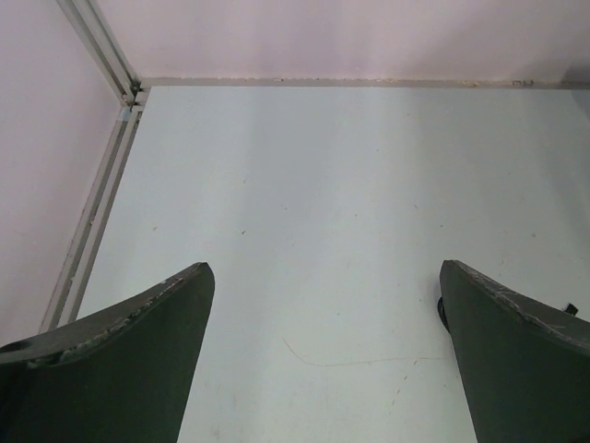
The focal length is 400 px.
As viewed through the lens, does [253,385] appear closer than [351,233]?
Yes

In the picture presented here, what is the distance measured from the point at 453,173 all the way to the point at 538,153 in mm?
127

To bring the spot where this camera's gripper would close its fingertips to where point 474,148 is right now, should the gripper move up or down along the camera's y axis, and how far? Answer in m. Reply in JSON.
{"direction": "up", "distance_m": 0.119}

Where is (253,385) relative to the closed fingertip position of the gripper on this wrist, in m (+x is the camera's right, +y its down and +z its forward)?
(-0.052, 0.144, 0.250)

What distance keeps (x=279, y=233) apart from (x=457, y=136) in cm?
28.2

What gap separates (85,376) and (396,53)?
586 millimetres

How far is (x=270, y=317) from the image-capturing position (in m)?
0.431

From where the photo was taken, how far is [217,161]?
21.28 inches

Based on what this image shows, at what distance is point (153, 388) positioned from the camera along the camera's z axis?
0.103 metres

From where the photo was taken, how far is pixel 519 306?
0.091 m

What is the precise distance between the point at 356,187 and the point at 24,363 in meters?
0.459

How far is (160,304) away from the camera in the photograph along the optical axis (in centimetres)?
10.7

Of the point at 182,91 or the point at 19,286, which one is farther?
the point at 182,91

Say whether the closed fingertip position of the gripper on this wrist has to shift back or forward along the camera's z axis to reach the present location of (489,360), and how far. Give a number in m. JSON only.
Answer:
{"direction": "back", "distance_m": 0.048}

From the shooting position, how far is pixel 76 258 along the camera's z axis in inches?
20.95

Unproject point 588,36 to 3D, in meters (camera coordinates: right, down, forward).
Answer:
(0.404, -0.255, 0.508)

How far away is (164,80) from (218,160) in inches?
7.72

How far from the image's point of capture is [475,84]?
58.3 cm

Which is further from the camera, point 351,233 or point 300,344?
point 351,233

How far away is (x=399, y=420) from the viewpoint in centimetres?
37.1

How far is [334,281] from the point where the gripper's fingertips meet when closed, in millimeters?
301

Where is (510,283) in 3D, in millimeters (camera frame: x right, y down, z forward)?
(242, 70, 425)

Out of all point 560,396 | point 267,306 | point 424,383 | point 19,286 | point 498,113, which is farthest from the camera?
point 498,113

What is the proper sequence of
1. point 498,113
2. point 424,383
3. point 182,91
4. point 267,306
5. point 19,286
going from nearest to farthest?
point 424,383 → point 267,306 → point 19,286 → point 498,113 → point 182,91

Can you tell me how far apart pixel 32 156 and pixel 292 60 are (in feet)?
1.169

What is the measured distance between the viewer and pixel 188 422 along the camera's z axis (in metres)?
0.388

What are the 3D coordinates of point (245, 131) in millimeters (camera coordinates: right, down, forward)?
(-68, -126, 563)
